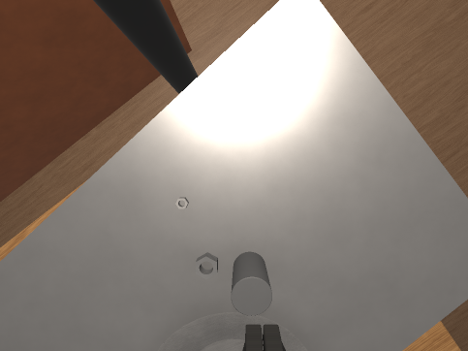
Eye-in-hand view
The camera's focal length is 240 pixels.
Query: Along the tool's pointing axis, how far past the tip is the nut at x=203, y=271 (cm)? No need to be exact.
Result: 16cm
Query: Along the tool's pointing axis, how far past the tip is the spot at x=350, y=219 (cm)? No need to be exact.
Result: 17cm
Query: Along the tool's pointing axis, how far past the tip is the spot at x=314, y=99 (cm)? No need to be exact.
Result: 17cm
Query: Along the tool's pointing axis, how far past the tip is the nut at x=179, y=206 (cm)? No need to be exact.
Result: 16cm
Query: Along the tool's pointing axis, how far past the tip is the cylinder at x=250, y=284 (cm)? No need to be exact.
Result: 10cm
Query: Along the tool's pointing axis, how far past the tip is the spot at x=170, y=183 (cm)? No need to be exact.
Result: 16cm
